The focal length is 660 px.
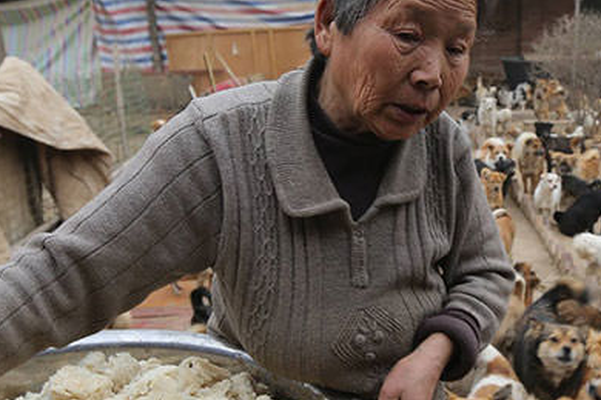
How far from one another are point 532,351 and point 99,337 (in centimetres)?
352

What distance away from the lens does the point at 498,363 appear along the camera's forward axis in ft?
13.7

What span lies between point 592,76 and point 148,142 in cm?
1376

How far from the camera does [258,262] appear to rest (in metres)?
1.42

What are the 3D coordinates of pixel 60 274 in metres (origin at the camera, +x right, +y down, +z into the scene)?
(-0.43, 0.14, 1.28)

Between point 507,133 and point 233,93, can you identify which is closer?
point 233,93

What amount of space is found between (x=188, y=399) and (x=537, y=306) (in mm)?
4246

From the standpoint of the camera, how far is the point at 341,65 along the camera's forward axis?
137 cm

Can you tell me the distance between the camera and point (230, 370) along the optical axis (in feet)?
5.24

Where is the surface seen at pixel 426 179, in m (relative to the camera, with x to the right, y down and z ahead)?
(0.29, -0.05, 1.50)

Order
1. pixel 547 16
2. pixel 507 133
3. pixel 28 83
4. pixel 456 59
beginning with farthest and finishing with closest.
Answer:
pixel 547 16 → pixel 507 133 → pixel 28 83 → pixel 456 59

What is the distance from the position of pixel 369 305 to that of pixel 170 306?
4.48m

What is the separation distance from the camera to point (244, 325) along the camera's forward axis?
151cm

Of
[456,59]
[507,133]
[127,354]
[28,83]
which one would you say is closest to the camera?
[456,59]

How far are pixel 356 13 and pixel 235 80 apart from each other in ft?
39.0

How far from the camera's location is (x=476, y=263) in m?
1.61

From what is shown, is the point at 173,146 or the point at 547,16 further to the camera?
the point at 547,16

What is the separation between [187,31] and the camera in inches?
694

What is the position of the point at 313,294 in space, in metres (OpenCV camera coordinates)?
(0.03, 0.20, 1.41)

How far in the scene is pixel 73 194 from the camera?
5867mm

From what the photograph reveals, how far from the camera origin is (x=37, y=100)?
5600 millimetres

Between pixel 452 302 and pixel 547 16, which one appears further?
pixel 547 16

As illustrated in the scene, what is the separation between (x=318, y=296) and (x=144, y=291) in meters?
0.36
